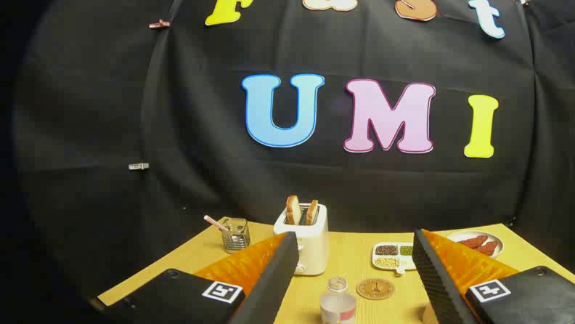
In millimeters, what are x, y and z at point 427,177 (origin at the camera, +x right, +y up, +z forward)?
(524, -81, 794)

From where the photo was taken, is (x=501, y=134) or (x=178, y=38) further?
(x=178, y=38)

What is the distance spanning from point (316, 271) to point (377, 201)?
0.427m

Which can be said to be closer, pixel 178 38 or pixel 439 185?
pixel 439 185

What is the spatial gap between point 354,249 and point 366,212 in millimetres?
216

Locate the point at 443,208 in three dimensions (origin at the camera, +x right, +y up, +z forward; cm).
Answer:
(61.8, -23.9, 80.5)

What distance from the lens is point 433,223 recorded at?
2.697 ft

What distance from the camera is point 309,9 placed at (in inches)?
31.39

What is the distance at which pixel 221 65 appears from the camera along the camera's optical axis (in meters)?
0.887

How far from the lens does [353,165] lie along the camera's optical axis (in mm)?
838

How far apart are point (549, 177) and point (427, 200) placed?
2.156 ft

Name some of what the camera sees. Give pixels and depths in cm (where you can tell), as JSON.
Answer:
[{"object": "cup", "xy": [430, 316]}, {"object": "toaster", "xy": [307, 243], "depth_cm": 52.7}, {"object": "bottle", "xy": [337, 307], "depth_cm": 30.2}, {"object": "mesh pen holder", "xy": [236, 235]}, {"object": "plate", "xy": [482, 242], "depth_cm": 53.0}, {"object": "divided tray", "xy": [392, 256], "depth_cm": 59.7}]

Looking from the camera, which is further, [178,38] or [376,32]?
[178,38]

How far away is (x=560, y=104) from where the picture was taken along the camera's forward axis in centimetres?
49.4

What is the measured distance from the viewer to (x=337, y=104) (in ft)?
2.695

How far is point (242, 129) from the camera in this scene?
89.9cm

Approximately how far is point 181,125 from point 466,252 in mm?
1035

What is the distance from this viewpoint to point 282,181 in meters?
0.900
